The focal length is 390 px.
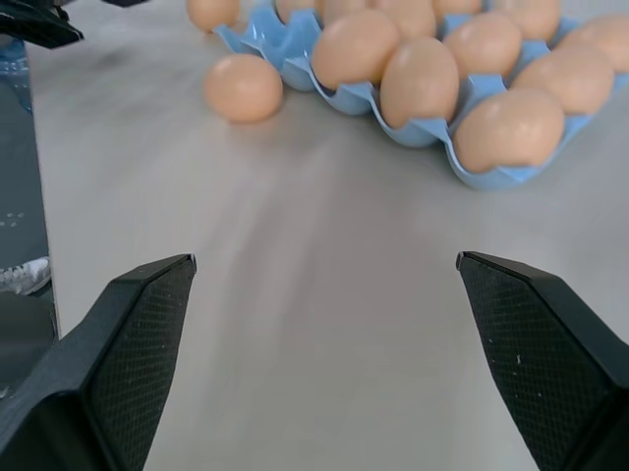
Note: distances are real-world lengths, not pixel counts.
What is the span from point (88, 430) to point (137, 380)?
0.012 metres

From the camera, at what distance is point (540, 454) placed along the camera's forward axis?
0.068 m

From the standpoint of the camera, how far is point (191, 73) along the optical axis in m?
0.310

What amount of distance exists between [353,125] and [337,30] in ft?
0.182

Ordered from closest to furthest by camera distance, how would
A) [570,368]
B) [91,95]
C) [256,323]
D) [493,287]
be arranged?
1. [570,368]
2. [493,287]
3. [256,323]
4. [91,95]

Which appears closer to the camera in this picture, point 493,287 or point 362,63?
point 493,287

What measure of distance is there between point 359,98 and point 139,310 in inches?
7.10

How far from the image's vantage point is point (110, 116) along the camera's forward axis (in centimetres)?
28.2

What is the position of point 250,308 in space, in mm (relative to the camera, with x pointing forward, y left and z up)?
(173, 26, -33)

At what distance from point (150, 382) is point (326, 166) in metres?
0.172

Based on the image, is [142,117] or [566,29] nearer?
[566,29]

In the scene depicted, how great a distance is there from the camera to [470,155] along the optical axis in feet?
0.618

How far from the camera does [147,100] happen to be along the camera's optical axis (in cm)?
29.0

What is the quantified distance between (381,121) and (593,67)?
0.105 m

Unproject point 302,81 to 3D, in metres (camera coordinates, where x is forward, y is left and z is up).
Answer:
(0.250, 0.004, 0.099)

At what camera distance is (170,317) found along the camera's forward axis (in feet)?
0.280

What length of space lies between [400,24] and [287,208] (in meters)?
0.136

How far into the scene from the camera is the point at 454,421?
126 mm

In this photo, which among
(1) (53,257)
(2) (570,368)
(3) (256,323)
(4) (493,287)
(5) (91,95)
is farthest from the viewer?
(5) (91,95)

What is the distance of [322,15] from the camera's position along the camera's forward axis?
0.277m

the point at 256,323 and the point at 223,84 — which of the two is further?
the point at 223,84

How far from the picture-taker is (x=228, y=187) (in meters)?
0.223

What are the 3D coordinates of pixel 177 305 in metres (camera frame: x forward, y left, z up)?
(0.090, 0.031, -0.017)
